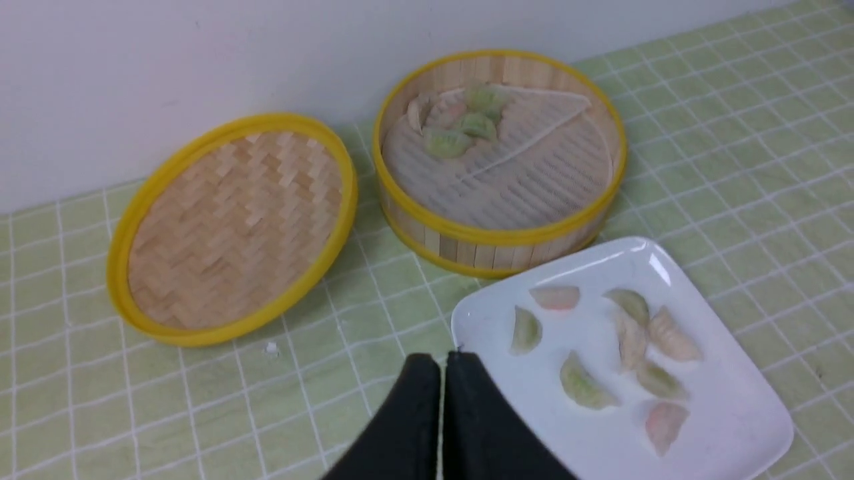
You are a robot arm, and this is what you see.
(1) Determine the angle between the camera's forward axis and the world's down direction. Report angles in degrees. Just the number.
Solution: 35
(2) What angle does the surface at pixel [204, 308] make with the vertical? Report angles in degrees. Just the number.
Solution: 72
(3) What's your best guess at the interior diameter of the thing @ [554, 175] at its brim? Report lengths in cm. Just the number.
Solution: 25.2
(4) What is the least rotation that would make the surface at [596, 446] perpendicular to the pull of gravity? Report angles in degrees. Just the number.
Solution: 0
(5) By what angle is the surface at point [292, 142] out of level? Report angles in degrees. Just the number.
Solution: 26
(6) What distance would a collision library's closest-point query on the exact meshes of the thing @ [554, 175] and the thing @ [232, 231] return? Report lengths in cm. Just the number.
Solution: 2.4
